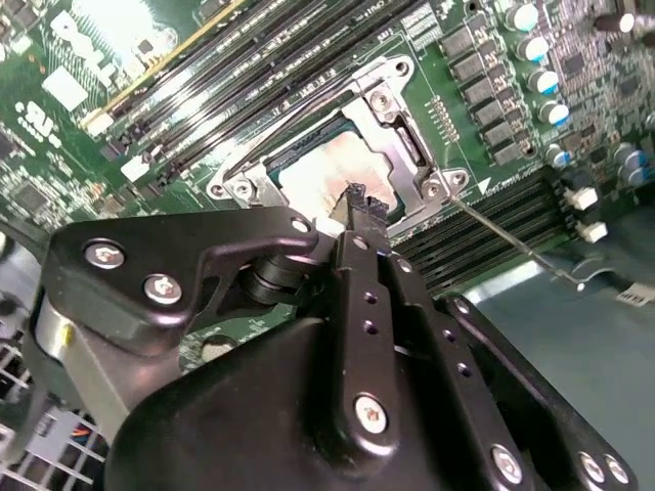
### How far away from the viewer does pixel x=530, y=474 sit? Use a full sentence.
The distance from the camera to pixel x=530, y=474 comes out to 6.6 centimetres.

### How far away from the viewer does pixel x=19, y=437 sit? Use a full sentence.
The distance from the camera to pixel x=19, y=437 comes out to 16.6 centimetres.

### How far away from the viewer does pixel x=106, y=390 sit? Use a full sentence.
The distance from the camera to pixel x=106, y=390 comes out to 6.4 centimetres.

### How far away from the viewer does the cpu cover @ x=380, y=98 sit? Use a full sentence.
The distance from the camera to the cpu cover @ x=380, y=98 comes out to 16.0 centimetres.

